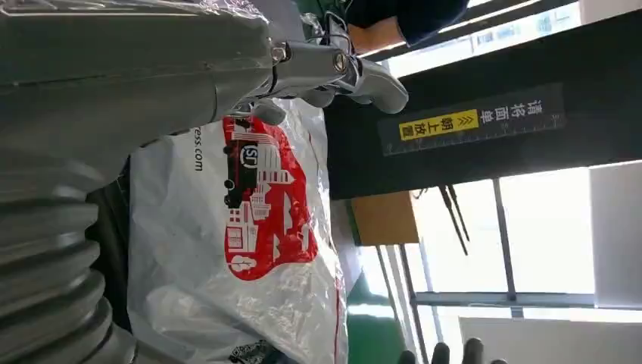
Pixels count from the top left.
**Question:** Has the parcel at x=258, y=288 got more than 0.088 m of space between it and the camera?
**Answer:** yes

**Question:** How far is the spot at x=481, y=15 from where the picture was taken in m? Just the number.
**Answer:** 2.5

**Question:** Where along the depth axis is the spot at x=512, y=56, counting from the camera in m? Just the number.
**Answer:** 0.4

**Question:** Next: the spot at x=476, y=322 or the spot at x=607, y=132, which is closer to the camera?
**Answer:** spot at x=607, y=132

